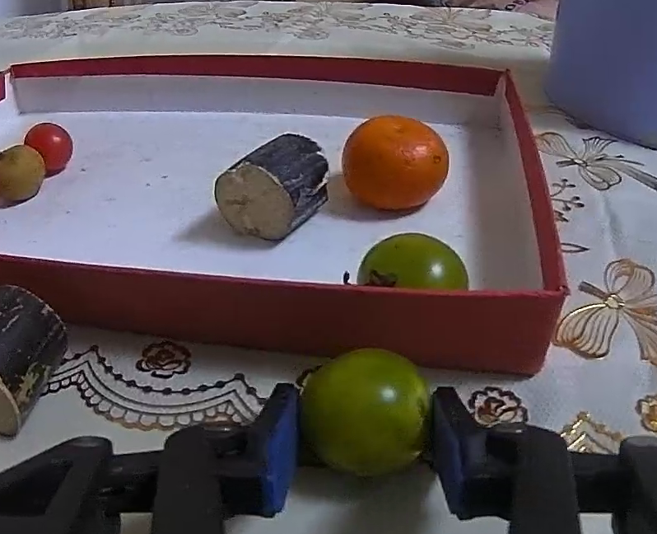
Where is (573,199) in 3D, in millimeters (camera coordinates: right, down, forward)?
(114, -32, 271)

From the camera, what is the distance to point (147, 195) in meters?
0.277

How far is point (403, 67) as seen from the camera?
320 mm

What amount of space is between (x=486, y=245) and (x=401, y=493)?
118mm

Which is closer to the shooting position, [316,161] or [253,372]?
[253,372]

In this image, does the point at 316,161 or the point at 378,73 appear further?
the point at 378,73

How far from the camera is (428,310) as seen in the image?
0.170 meters

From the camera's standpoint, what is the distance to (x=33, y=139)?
0.943 ft

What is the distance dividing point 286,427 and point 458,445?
0.112ft

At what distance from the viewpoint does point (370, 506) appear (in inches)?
5.93

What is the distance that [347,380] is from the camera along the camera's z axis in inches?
5.28

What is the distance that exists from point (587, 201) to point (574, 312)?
8.2cm

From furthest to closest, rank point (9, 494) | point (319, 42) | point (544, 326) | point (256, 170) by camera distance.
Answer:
point (319, 42) > point (256, 170) > point (544, 326) > point (9, 494)

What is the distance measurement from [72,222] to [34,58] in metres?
0.319

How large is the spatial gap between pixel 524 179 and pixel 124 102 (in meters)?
0.245

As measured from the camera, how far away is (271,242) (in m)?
0.243

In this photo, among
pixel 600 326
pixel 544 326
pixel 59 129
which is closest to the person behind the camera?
pixel 544 326

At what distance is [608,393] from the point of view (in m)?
0.177

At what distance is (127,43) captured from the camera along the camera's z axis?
1.658 feet

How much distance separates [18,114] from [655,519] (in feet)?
1.360

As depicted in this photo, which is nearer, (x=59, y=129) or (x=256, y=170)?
(x=256, y=170)

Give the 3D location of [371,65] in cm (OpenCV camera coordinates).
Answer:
(2.3, -11.0, 32.4)

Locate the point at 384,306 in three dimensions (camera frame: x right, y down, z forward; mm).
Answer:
(16, 11, 171)
